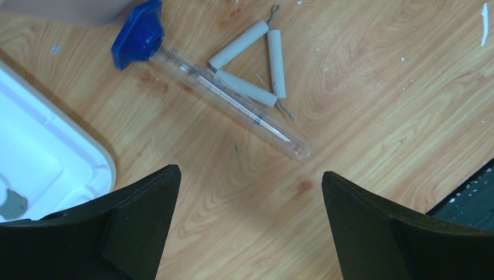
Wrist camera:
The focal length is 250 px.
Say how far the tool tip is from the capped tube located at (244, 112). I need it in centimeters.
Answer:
About 8.1 centimetres.
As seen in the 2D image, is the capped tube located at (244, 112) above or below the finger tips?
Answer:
In the 2D image, the capped tube located at (244, 112) is above the finger tips.
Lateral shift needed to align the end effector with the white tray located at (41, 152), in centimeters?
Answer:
About 18.8 centimetres to the left, I think.
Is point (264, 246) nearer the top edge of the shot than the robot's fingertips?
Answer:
No.
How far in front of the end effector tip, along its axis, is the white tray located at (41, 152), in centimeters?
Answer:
About 5.0 centimetres, forward only.
